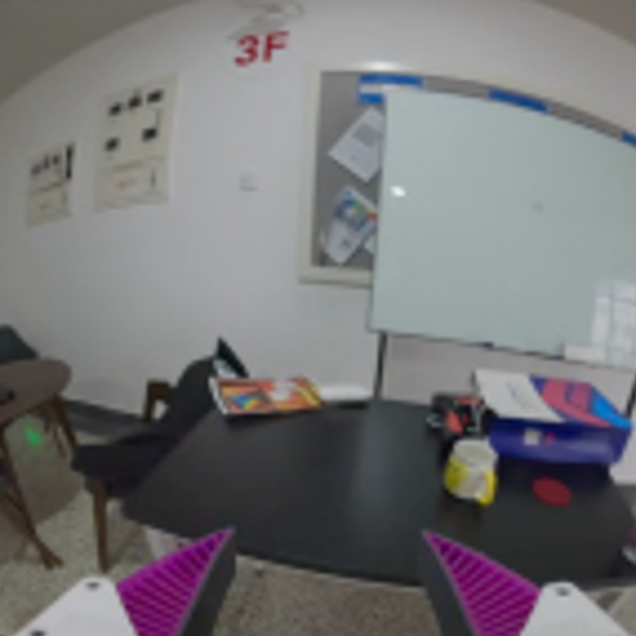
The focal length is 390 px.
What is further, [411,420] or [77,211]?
[77,211]

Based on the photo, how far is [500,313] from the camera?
1.212 m

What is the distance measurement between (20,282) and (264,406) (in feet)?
8.242

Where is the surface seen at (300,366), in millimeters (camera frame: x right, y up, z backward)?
(-88, -237, -1909)

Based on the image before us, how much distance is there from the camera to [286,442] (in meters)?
0.810

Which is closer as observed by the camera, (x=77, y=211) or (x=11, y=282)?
(x=77, y=211)

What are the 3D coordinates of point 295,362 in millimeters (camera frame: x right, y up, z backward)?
(-110, -216, -1913)

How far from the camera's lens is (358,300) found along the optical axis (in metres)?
1.771

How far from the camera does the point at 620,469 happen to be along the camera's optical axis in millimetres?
1620

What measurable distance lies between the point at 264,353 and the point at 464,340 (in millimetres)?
1032

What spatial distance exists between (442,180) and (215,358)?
3.199 feet

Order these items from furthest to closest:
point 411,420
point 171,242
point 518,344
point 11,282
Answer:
point 11,282 → point 171,242 → point 518,344 → point 411,420

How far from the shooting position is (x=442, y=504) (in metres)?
0.615

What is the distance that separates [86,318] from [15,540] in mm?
1412

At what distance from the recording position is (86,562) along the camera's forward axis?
3.892ft

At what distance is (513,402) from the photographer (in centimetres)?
85.3

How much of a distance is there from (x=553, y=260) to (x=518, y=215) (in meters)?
0.193

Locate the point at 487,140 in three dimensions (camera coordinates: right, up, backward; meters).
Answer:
(0.565, 0.645, -1.155)

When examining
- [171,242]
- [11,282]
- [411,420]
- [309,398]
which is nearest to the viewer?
[411,420]

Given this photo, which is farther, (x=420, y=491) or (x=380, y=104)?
(x=380, y=104)

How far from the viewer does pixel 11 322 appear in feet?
7.741

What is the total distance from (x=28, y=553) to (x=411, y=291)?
6.487 ft

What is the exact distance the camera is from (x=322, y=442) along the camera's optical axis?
0.816 metres
